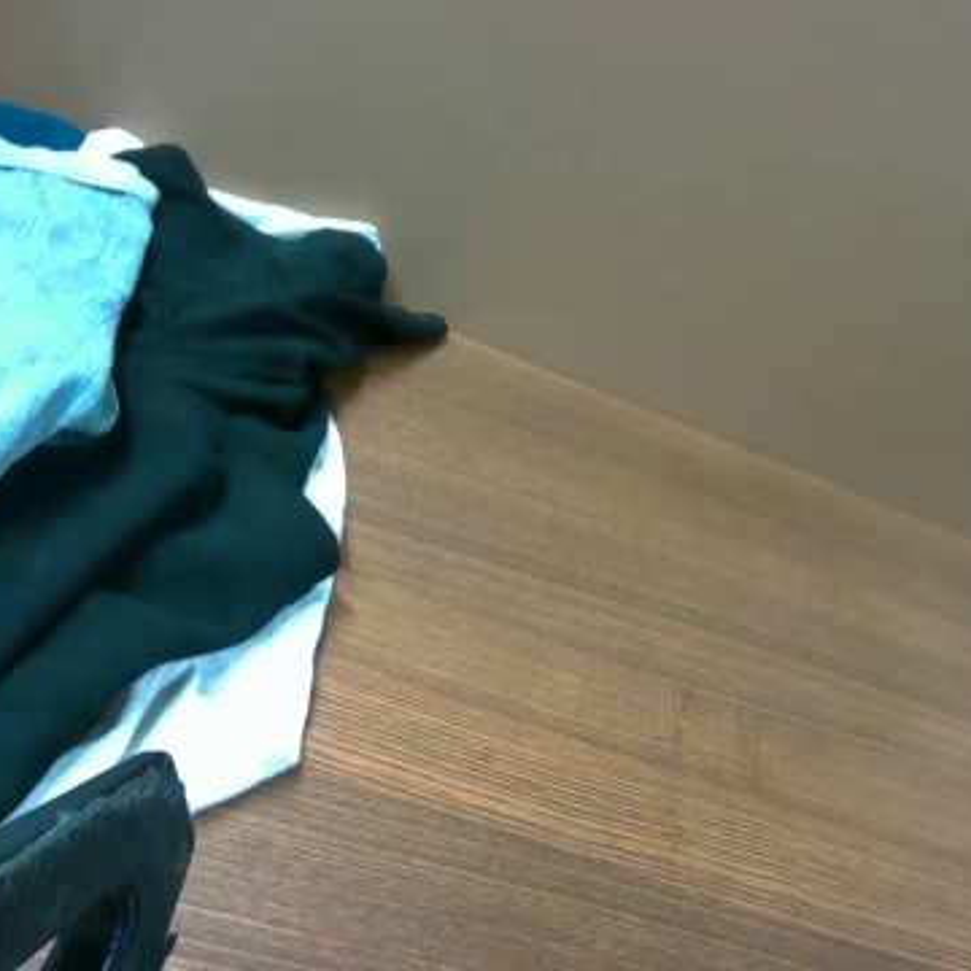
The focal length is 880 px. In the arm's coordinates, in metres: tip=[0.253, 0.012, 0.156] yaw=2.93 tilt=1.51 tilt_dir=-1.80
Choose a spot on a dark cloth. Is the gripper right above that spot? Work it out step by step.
Dark cloth: pixel (146, 538)
Spot straight below the gripper: below the picture
Gap right in the picture ~ -0.112 m
Gap up in the picture ~ 0.169 m
Picture right, in the arm's axes = (cos(yaw), sin(yaw)) = (cos(2.93), sin(2.93)) = (-0.978, 0.210)
Picture up, in the arm's axes = (-sin(yaw), cos(yaw)) = (-0.210, -0.978)
Move = gap right * picture right + gap up * picture up = -0.112 * (-0.978, 0.210) + 0.169 * (-0.210, -0.978) = (0.074, -0.189) m
Goal = tip + move = (0.253, 0.012) + (0.074, -0.189) = (0.327, -0.177) m
Distance to move = sqrt(0.074**2 + (-0.189)**2) = 0.203 m
Lined up (within 0.02 m)? 0.203 >= 0.02, so no
